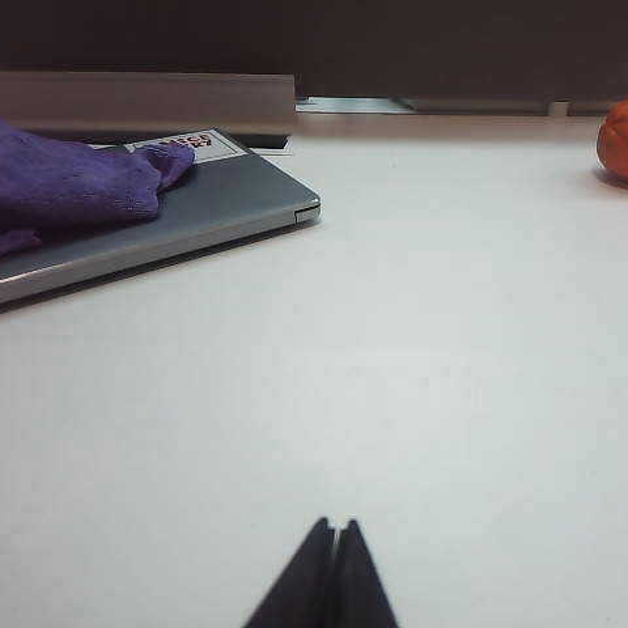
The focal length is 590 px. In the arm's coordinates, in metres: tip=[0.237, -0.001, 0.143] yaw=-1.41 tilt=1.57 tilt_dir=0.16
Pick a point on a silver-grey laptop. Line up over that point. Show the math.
Silver-grey laptop: at (234, 195)
Going straight down, the gripper lands: below the image
Offset right in the image ≈ -0.126 m
Offset up in the image ≈ 0.391 m
Image right, in the arm's axes = (cos(yaw), sin(yaw)) = (cos(-1.41), sin(-1.41)) = (0.160, -0.987)
Image up, in the arm's axes = (-sin(yaw), cos(yaw)) = (0.987, 0.160)
Move = offset right × image right + offset up × image up = -0.126 × (0.160, -0.987) + 0.391 × (0.987, 0.160) = (0.366, 0.187) m
Goal = tip + move = (0.237, -0.001) + (0.366, 0.187) = (0.603, 0.186) m
Distance to move = √(0.366² + 0.187²) = 0.411 m
Lined up before moving (within 0.02 m)? 0.411 ≥ 0.02, so no
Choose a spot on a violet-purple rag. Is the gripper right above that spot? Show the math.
Violet-purple rag: at (34, 183)
Going straight down, the gripper lands: below the image
Offset right in the image ≈ -0.241 m
Offset up in the image ≈ 0.324 m
Image right, in the arm's axes = (cos(yaw), sin(yaw)) = (cos(-1.41), sin(-1.41)) = (0.160, -0.987)
Image up, in the arm's axes = (-sin(yaw), cos(yaw)) = (0.987, 0.160)
Move = offset right × image right + offset up × image up = -0.241 × (0.160, -0.987) + 0.324 × (0.987, 0.160) = (0.281, 0.290) m
Goal = tip + move = (0.237, -0.001) + (0.281, 0.290) = (0.518, 0.289) m
Distance to move = √(0.281² + 0.290²) = 0.404 m
Lined up (within 0.02 m)? 0.404 ≥ 0.02, so no
